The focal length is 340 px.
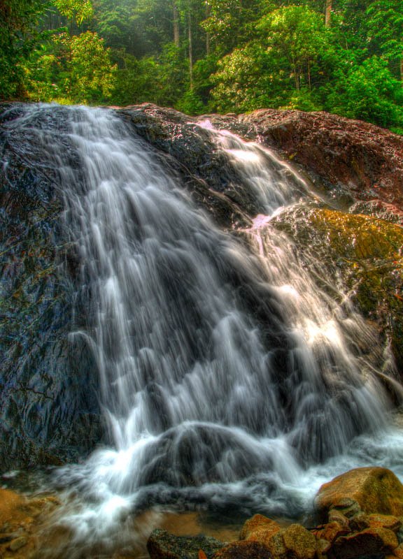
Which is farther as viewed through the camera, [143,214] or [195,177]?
[195,177]

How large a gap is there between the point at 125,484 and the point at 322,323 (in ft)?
9.31

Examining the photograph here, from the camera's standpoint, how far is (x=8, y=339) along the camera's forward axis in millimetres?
3473

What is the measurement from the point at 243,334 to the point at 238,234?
1815 mm

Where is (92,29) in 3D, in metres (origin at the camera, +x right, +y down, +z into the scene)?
(-7.72, -17.75, 24.45)

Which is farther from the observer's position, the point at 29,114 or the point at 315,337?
the point at 29,114

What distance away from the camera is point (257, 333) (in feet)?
13.9

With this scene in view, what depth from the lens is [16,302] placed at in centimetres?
370

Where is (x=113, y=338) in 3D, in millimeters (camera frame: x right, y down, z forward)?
(-988, 666, 3879)

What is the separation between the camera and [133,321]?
409 centimetres

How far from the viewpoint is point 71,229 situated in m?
4.48

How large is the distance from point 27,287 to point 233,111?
1427 cm

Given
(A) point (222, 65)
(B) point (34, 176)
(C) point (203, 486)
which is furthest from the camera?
(A) point (222, 65)

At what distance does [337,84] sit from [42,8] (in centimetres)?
1135

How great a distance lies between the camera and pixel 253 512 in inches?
106

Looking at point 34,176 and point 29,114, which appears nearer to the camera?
point 34,176

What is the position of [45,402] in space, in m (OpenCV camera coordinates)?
(-1.47, 1.16, 3.25)

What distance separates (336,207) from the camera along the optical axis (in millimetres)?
6730

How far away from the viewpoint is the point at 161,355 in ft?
12.9

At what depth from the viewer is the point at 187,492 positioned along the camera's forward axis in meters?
2.88

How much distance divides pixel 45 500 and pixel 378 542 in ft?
7.64

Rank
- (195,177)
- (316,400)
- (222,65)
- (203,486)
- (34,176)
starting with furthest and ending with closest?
(222,65) → (195,177) → (34,176) → (316,400) → (203,486)

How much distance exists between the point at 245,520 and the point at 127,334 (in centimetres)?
217
